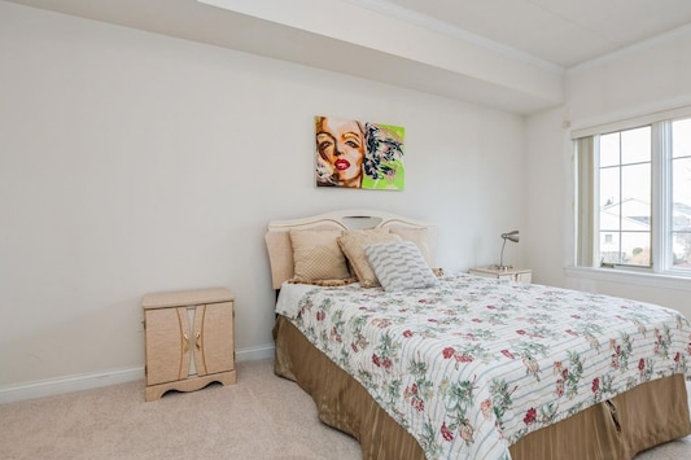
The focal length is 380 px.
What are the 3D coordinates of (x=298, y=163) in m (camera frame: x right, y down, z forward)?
(-0.38, -0.55, 3.15)

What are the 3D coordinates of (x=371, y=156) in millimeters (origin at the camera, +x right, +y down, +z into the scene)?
(245, -677, 3406)

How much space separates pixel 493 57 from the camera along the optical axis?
3386 millimetres

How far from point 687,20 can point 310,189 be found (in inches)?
132

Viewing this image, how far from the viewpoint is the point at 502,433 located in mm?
1165

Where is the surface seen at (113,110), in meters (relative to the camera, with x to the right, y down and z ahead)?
(-1.54, -0.80, 2.57)

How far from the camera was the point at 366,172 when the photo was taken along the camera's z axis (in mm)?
3384

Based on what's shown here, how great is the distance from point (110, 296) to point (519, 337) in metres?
2.51

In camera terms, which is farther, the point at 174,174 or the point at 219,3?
the point at 174,174

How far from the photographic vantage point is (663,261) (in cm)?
329

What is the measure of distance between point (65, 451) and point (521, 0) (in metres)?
3.88

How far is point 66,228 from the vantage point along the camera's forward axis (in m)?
2.49

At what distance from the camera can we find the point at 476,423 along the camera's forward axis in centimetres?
113

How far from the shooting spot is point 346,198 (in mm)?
3363

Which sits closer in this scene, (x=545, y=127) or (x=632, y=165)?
(x=632, y=165)

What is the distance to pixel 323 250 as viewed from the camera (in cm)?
284

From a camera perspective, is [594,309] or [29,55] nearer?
[594,309]

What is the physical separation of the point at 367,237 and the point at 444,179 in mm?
1470

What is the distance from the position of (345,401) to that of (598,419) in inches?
43.5

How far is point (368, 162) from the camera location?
3395 mm

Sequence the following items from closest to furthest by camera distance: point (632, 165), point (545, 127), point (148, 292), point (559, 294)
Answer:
point (559, 294) < point (148, 292) < point (632, 165) < point (545, 127)

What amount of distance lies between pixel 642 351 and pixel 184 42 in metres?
3.33

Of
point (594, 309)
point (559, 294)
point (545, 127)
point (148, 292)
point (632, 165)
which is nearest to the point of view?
point (594, 309)
